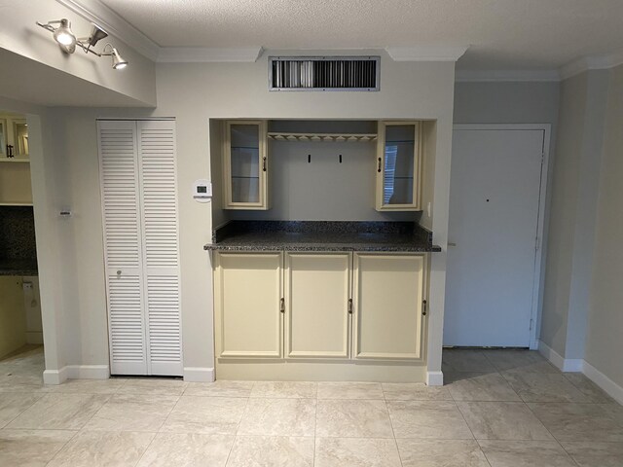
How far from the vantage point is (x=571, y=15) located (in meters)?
2.29

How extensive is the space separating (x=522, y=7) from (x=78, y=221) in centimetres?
318

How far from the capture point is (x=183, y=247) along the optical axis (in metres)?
3.13

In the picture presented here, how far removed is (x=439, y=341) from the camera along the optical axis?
3.15 m

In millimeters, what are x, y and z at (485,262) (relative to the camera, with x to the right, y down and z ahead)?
(1553, 257, 3750)

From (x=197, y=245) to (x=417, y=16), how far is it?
2098 mm

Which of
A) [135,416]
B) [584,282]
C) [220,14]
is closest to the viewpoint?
[220,14]

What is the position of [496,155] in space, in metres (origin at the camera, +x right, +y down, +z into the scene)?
(1.61, -0.68, 3.64)

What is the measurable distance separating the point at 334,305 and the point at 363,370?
1.82 feet

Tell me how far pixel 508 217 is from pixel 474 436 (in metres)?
1.94

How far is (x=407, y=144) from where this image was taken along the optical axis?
334cm

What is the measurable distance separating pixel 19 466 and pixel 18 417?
0.56 metres

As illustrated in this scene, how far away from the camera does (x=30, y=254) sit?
388cm

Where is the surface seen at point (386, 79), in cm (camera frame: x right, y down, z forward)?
(53, -108, 295)

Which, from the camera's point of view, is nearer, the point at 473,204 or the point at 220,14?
the point at 220,14

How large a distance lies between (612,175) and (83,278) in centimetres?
402

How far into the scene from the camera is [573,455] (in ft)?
7.78

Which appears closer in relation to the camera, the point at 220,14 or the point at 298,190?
the point at 220,14

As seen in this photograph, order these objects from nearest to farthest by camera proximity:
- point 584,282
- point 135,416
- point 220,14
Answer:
point 220,14 → point 135,416 → point 584,282

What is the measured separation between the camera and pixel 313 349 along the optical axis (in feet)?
10.5

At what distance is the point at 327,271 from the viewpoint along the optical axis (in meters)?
3.14

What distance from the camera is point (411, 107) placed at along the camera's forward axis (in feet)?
9.72
